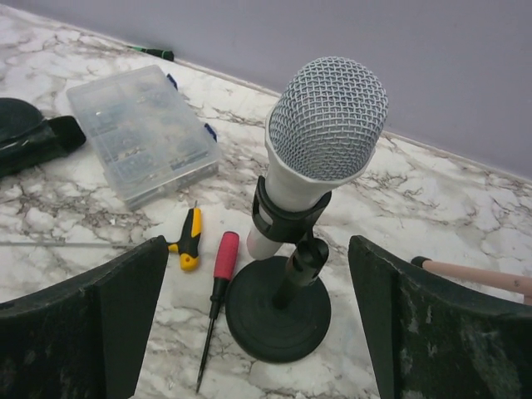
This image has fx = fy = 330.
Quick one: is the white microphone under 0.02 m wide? no
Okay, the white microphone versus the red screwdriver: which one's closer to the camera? the white microphone
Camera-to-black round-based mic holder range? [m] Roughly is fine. around 0.32 m
